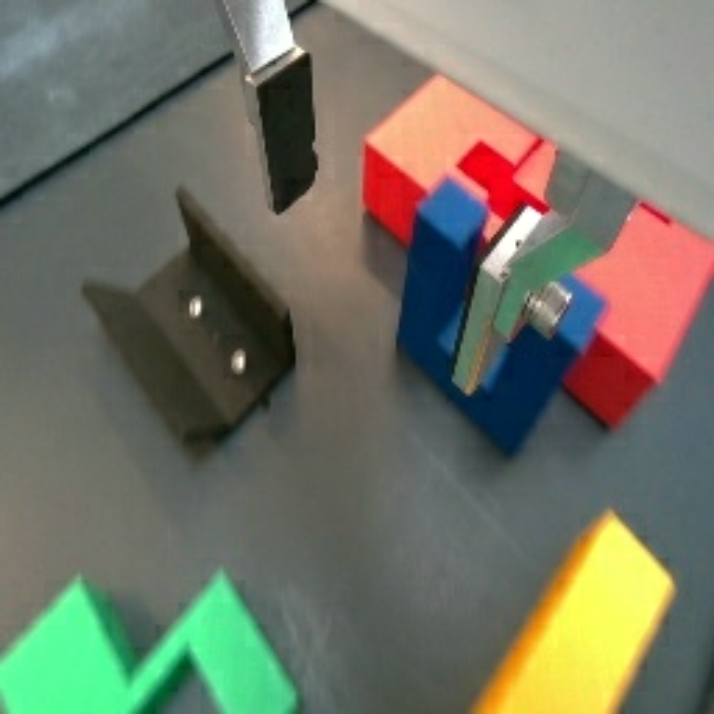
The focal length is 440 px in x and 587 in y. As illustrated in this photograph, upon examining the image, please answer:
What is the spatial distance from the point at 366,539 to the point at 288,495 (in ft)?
0.173

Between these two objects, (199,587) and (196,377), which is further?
(196,377)

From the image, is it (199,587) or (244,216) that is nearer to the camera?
(199,587)

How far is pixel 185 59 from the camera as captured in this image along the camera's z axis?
0.437m

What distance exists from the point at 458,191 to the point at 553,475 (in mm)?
151

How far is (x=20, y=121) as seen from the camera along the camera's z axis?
0.372 m

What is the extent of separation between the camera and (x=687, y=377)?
31.1 cm

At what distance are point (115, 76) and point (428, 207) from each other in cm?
34.3

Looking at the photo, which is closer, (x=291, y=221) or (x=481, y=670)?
(x=481, y=670)

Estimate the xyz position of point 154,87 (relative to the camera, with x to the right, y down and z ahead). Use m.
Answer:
(-0.191, -0.198, 0.424)

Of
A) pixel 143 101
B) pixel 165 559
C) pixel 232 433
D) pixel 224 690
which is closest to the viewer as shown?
pixel 224 690

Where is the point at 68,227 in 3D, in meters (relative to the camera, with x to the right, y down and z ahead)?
(-0.236, -0.082, 0.362)

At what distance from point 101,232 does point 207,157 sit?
10.5cm

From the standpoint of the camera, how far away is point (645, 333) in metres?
0.259

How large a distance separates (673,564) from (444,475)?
14.0cm

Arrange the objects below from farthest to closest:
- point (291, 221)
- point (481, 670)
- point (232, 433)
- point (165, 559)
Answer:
point (291, 221) > point (232, 433) > point (165, 559) > point (481, 670)

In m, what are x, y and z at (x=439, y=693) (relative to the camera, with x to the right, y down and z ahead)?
(0.048, 0.135, 0.231)

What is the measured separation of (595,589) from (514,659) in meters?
0.049

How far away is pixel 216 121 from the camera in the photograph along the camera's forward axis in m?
0.420

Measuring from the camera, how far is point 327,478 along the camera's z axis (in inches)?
10.94

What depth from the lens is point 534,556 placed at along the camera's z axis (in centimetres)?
26.0

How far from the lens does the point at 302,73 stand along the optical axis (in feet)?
0.511

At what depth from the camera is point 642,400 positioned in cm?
30.3
